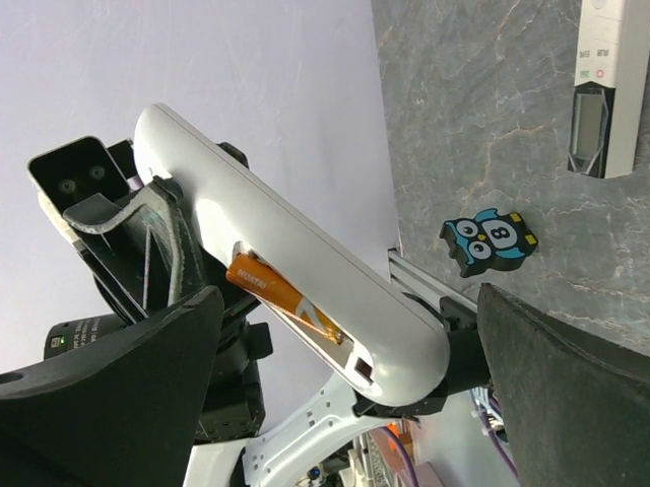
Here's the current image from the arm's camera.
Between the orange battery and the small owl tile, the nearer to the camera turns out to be the orange battery.
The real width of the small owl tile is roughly 7.1cm.
